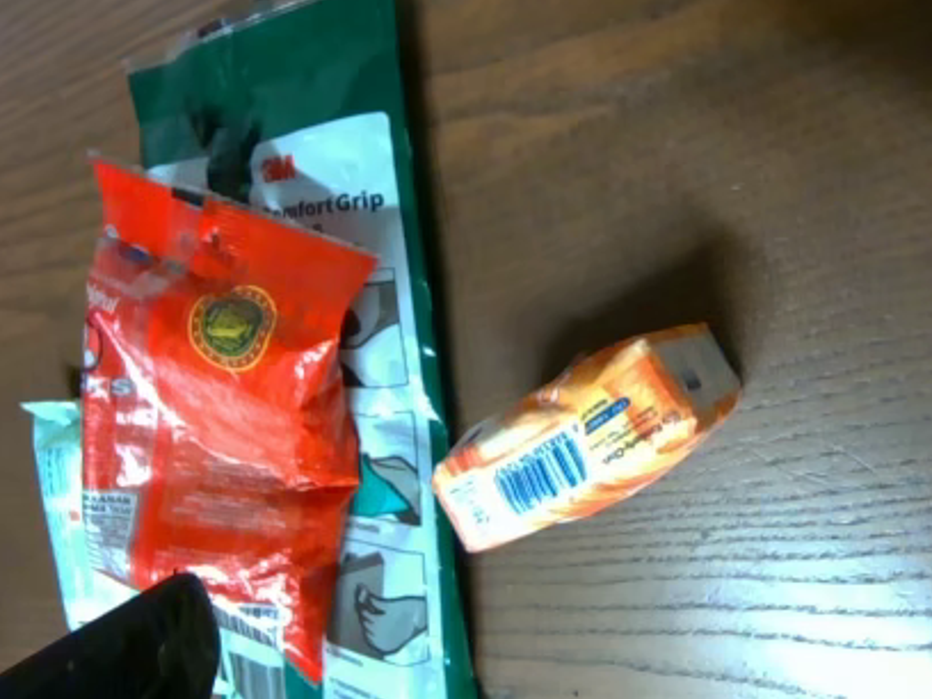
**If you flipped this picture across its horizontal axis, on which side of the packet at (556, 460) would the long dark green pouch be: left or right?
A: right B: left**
B

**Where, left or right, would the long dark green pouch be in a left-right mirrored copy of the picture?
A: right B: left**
A

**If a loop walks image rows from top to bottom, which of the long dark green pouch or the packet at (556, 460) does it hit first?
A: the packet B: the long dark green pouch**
B

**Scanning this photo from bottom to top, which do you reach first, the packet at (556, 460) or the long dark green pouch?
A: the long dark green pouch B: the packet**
B

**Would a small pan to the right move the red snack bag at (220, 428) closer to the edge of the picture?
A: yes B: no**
A

